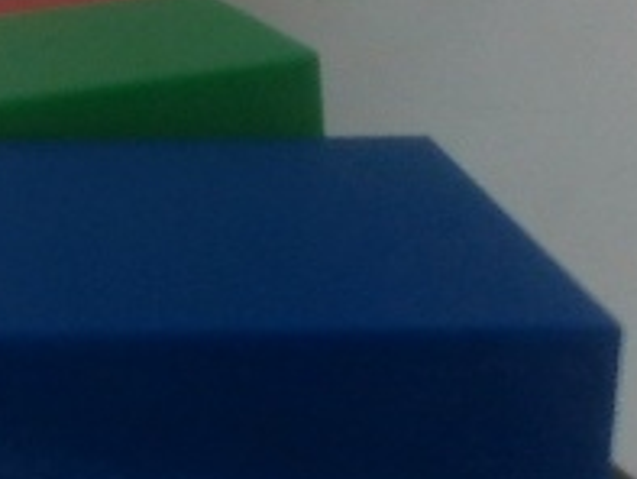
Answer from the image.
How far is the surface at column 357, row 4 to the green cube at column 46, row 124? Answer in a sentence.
The distance is about 108 mm.
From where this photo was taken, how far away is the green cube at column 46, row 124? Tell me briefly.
138 mm, roughly.
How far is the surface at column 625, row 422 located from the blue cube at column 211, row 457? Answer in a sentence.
It's about 189 mm.
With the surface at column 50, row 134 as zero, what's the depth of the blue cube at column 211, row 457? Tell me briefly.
-46 mm, approximately.
